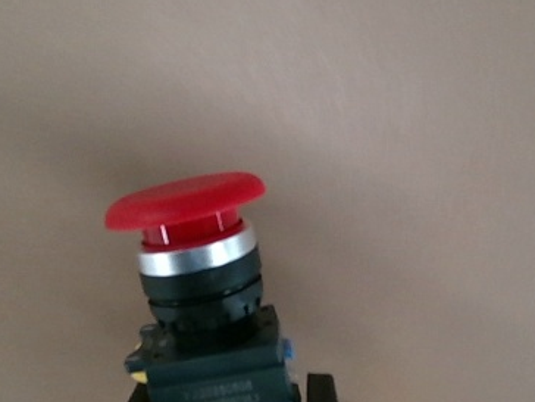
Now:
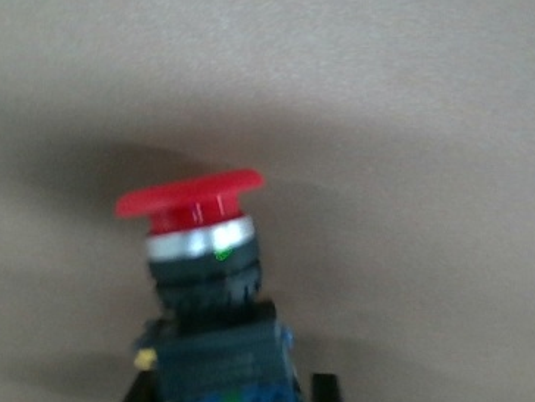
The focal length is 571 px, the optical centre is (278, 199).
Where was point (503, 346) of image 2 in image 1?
[333, 346]
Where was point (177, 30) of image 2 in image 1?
[182, 131]
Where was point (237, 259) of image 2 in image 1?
moved
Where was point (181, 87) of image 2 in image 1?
[178, 161]
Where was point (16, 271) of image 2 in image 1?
[62, 243]
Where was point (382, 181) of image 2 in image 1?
[279, 236]
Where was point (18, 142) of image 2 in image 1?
[81, 172]
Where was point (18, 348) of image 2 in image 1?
[51, 287]
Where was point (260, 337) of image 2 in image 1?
moved
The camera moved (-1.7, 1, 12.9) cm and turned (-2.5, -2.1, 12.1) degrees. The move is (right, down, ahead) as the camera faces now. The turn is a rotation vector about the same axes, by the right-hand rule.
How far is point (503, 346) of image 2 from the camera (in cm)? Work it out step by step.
In image 1: (333, 346)
Lens distortion: small
With the camera's turn undone = (333, 346) rotated by (2.5, 2.1, -12.1) degrees = (380, 304)
Parallax in x = 380 - 503 = -123 px
Pixels from centre = 380 - 278 = 102 px
Depth = (focal length * move right - pixels from centre * move ahead) / parallax = (571 * (-1.7) - 102 * 12.9) / (-123) = (-970.7 - 1315.8) / (-123) = -2286.5 / (-123) = 18.6 cm
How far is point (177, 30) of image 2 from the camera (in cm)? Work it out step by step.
In image 1: (182, 131)
Lens distortion: small
With the camera's turn undone = (182, 131) rotated by (2.5, 2.1, -12.1) degrees = (188, 126)
Parallax in y = 126 - 30 = 96 px
Pixels from centre = 126 - 199 = -73 px
Depth = (focal length * move down - pixels from centre * move ahead) / parallax = (571 * 1 - (-73) * 12.9) / 96 = (571 - (-941.7)) / 96 = 1512.7 / 96 = 15.8 cm
